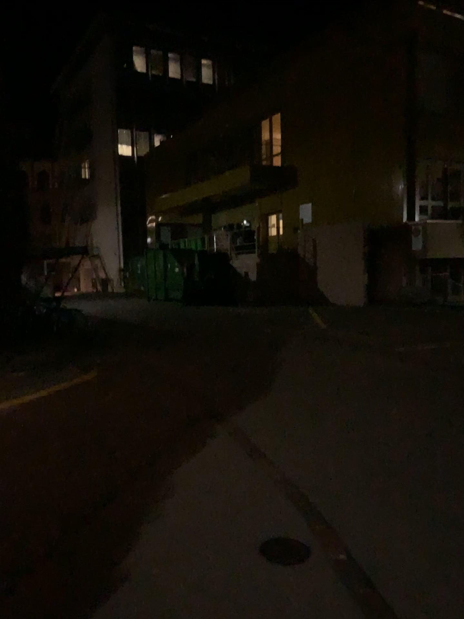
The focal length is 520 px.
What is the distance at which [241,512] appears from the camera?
3119 mm

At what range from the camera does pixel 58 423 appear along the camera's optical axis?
16.1 ft

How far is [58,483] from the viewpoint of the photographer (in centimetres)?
350

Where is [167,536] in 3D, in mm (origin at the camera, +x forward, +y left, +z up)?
(2824, 351, -1280)

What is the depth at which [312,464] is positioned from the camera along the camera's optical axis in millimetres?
3879

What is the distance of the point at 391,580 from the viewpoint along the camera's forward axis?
2.45 metres

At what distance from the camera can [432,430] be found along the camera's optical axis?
4.59 metres

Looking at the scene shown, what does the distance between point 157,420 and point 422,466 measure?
2.42 metres

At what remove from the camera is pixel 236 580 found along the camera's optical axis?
96.7 inches

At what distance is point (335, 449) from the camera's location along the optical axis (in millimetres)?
4172

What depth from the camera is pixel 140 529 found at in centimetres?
290

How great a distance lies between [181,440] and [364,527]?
189 cm

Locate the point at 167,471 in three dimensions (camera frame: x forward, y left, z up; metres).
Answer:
(3.73, 0.46, -1.22)

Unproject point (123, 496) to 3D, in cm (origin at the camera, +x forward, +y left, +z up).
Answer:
(333, 70, -125)
